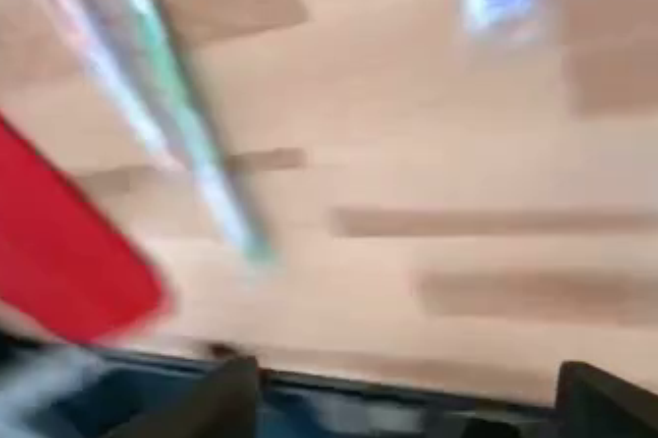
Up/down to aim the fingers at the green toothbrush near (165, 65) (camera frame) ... Up.
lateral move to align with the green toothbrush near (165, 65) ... Left: 7.8 cm.
